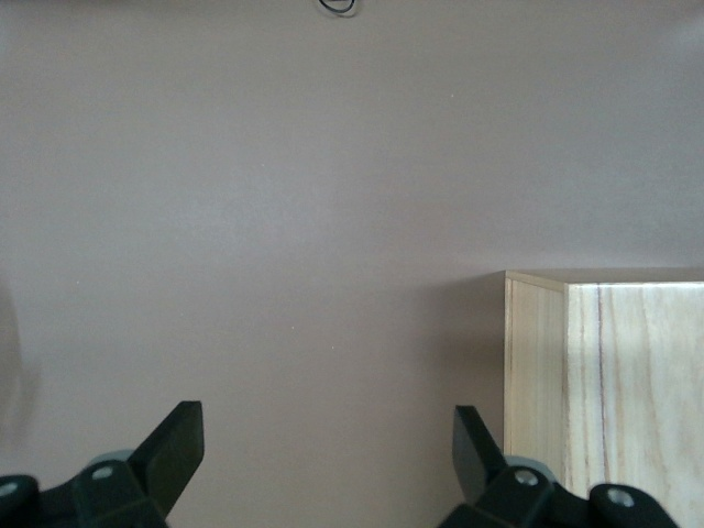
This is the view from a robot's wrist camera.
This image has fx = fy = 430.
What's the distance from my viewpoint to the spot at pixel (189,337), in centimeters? 64.6
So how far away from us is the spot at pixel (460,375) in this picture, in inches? 24.4
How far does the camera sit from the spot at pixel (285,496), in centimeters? 64.8
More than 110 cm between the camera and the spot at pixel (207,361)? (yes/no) No
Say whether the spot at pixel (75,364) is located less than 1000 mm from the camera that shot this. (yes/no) Yes
